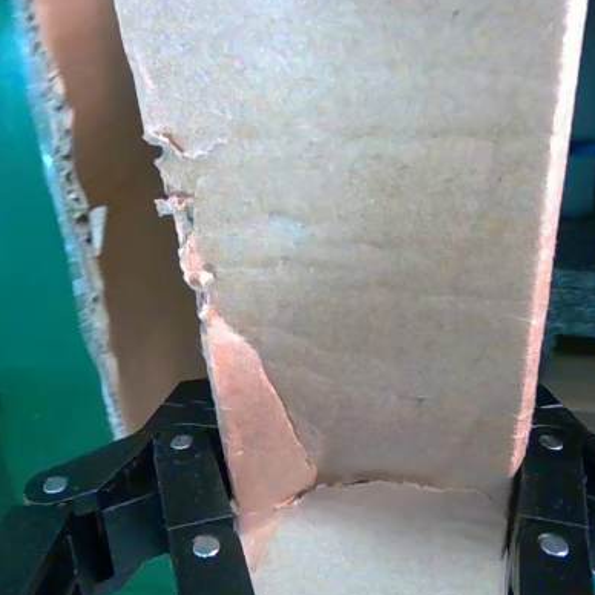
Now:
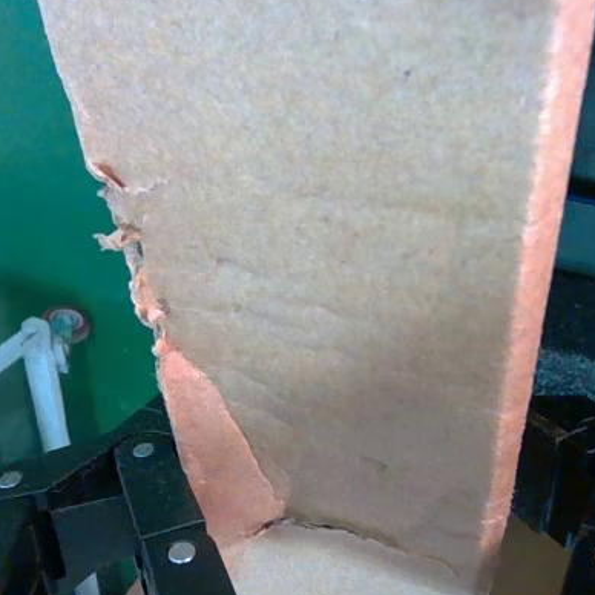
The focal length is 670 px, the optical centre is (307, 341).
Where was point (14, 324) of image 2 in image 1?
out of view
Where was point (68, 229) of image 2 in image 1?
out of view
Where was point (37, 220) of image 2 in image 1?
out of view
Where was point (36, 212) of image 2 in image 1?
out of view
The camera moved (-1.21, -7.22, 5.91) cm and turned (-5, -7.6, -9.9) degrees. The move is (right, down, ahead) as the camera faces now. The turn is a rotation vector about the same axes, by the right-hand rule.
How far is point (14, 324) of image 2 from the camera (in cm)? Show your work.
In image 1: out of view, so can't triangulate
Depth by eye ≈ 154.7 cm
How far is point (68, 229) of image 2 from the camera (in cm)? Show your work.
In image 1: out of view, so can't triangulate
Depth by eye ≈ 126.9 cm
